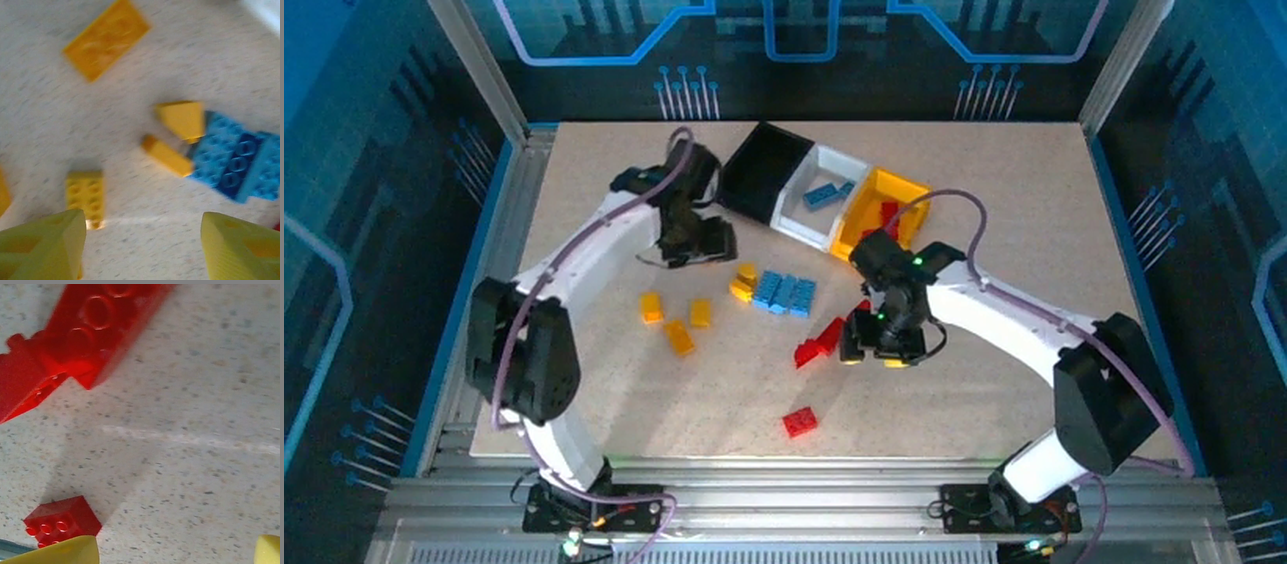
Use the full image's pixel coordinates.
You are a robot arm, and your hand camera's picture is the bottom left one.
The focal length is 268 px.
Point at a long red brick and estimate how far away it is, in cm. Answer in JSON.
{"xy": [72, 341], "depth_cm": 12.0}
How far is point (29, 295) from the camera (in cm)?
13.7
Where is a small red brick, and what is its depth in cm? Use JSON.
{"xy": [62, 519], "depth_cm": 18.6}
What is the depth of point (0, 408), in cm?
13.7
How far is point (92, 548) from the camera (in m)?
0.086
